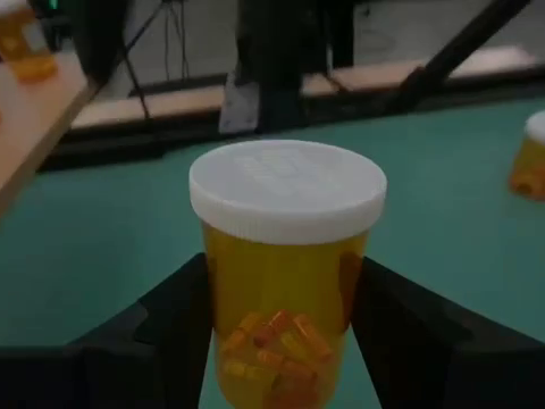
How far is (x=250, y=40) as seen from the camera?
1.341 ft

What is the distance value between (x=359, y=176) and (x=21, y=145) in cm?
25.0

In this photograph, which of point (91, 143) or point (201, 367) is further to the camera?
point (91, 143)

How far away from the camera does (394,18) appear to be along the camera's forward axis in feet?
9.589

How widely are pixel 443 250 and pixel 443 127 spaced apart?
0.184 metres

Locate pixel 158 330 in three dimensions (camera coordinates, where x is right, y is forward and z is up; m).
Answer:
(-0.020, 0.062, -0.022)

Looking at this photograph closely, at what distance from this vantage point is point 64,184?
46.1 cm

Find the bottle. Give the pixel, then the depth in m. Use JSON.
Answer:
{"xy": [284, 267], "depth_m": 0.075}

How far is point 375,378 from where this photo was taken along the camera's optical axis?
8.8cm

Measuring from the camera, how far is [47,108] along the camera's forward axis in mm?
279

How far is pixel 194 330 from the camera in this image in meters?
0.078

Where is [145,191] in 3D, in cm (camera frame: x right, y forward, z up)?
(-15.1, 42.8, 1.5)

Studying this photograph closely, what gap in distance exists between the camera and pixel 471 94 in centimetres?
46.9

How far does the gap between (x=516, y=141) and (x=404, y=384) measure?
0.417m

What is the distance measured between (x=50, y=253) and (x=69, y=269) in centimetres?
4.0

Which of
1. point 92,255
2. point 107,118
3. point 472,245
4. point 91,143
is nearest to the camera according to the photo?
point 472,245

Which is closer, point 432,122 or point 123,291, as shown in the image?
point 123,291

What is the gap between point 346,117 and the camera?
0.468 meters
